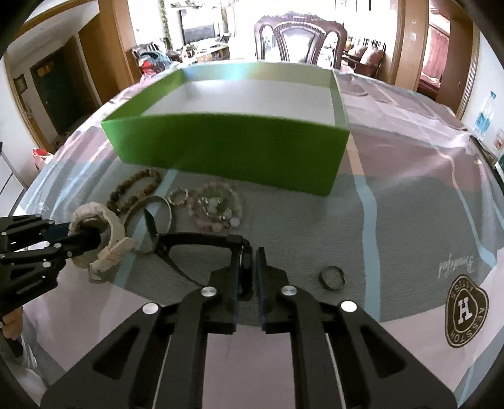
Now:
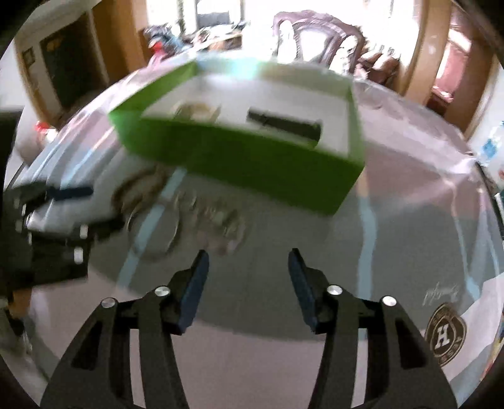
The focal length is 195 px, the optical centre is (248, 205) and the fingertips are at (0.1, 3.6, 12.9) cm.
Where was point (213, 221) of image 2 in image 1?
[207, 208]
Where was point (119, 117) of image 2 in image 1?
[112, 125]
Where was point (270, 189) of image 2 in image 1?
[262, 177]
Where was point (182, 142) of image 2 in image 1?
[174, 142]
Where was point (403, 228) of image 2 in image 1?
[405, 202]
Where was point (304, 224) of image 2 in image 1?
[300, 204]
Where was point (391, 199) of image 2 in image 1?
[388, 175]
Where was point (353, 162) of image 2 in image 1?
[337, 128]
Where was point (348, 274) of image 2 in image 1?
[354, 249]
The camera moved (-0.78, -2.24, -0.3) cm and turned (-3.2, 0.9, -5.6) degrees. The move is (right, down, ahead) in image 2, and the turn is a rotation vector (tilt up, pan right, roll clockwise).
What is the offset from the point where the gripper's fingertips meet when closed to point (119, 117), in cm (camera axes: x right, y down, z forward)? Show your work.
Match in image 1: (112, 125)
Lens distortion: too large to triangulate
Estimated depth ~ 16.7 cm
Right of the camera ~ -14.6 cm
Down from the camera ~ -10.0 cm
From the fingertips = (right, down, depth) - fingertips = (-14.6, -10.0, 16.7) - (0.1, 3.6, 12.9) = (-14.7, -13.6, 3.8) cm
Between the fingers? no
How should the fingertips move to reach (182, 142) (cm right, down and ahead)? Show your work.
Match in image 1: (174, 142)
Lens distortion: too large to triangulate
Estimated depth ~ 16.9 cm
Right of the camera ~ -6.2 cm
Down from the camera ~ -5.9 cm
From the fingertips = (right, down, depth) - fingertips = (-6.2, -5.9, 16.9) - (0.1, 3.6, 12.9) = (-6.3, -9.5, 4.0) cm
Between the fingers? no
